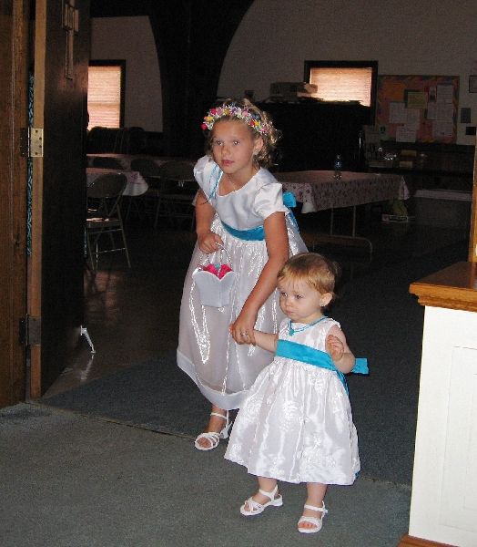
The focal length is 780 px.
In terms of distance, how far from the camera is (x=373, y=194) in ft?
25.2

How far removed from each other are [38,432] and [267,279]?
40.8 inches

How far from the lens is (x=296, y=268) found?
211cm

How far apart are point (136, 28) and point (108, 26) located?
53cm

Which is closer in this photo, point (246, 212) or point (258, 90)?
point (246, 212)

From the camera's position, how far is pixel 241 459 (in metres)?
2.21

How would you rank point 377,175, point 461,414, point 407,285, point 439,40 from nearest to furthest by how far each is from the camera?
point 461,414, point 407,285, point 377,175, point 439,40

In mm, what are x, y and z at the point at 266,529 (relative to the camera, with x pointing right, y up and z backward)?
(75, -693, -2123)

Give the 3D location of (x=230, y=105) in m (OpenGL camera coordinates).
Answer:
(-0.02, 0.52, -2.44)

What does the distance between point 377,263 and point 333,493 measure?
500 centimetres

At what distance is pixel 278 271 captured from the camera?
2.38 m

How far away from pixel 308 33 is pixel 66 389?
930 cm

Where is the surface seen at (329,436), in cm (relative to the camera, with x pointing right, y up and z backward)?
(24, -44, -211)

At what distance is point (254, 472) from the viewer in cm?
211

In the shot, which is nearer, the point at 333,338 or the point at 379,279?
the point at 333,338

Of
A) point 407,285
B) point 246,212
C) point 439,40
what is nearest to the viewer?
point 246,212

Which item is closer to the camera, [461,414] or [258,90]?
[461,414]

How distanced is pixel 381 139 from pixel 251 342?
31.0 ft

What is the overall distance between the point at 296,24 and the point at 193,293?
9.65m

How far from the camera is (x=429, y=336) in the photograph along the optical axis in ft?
5.91

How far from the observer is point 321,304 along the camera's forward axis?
7.02ft

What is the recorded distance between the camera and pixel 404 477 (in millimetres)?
2510

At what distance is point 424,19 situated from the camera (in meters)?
10.7
